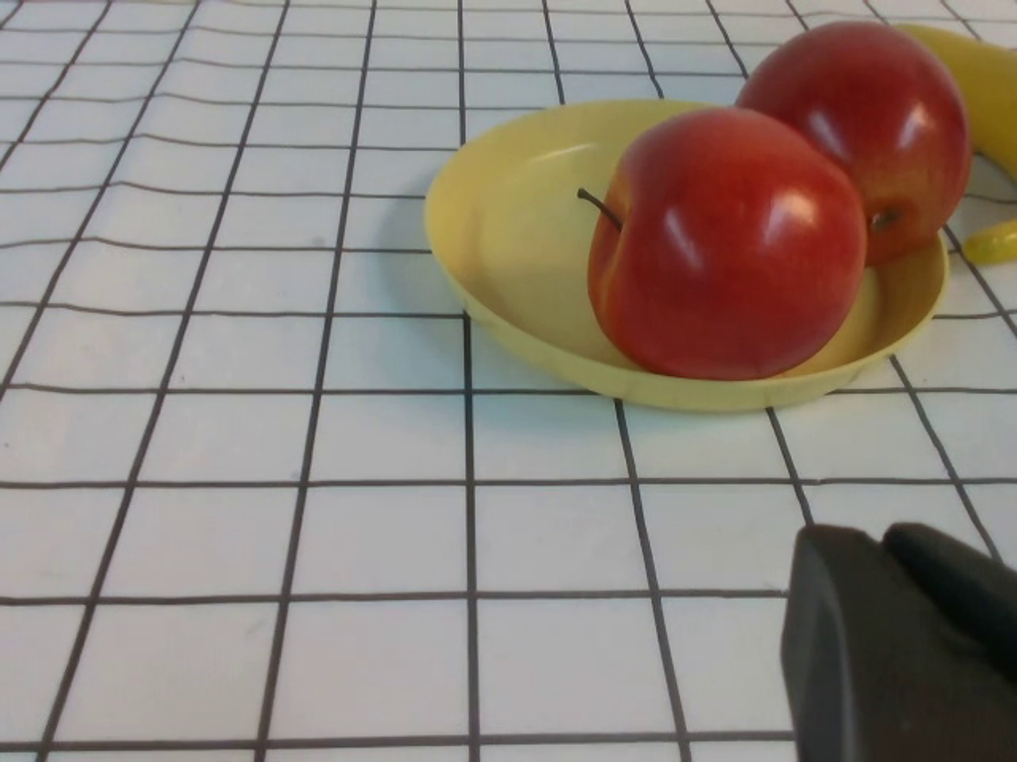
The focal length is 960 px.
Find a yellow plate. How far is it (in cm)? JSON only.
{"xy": [510, 229], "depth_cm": 37.1}
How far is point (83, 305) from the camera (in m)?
0.33
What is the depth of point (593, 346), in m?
0.32
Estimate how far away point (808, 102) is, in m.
0.31
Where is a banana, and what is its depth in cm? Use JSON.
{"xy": [982, 67], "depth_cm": 39.8}
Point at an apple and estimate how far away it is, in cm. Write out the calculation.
Position in the image: (855, 86)
Edge pixels: (798, 34), (949, 216)
Apparent span = sqrt((949 - 798)^2 + (216 - 34)^2) = 236 px
True span ≈ 7.9 cm
Distance = focal length * true span / apparent span = 960 * 7.9 / 236 = 32.1 cm
